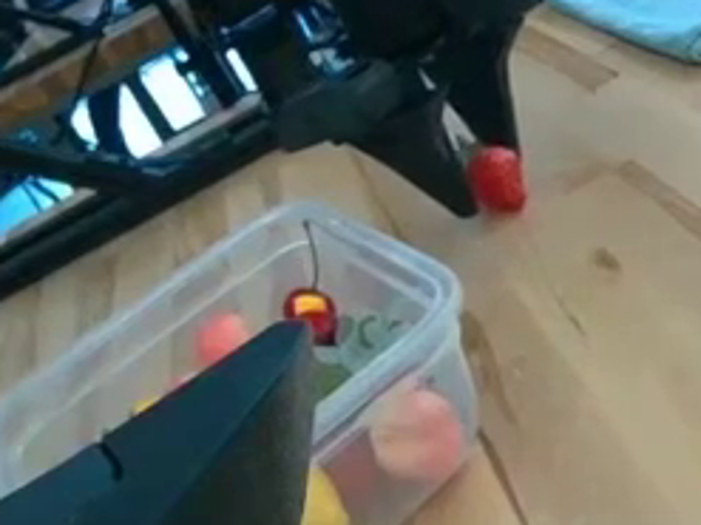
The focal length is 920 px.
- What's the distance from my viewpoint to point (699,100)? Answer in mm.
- Around 466mm
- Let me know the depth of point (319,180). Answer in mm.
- Around 639mm
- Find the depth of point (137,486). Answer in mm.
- Around 69mm
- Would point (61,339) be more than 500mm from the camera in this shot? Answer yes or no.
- Yes
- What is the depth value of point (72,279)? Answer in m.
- Around 0.717m
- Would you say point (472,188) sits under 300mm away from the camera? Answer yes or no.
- No
